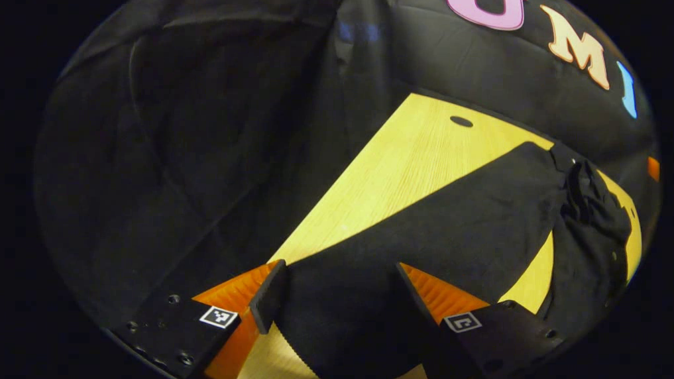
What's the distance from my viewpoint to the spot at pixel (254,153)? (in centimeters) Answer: 40.4 centimeters
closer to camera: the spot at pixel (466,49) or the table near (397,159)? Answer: The table near (397,159)
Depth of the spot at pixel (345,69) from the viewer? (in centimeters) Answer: 61.7 centimeters
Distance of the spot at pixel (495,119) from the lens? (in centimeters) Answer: 41.4 centimeters
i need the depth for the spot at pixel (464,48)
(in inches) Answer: 16.6 inches
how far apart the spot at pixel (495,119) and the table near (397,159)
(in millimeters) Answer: 425 millimeters
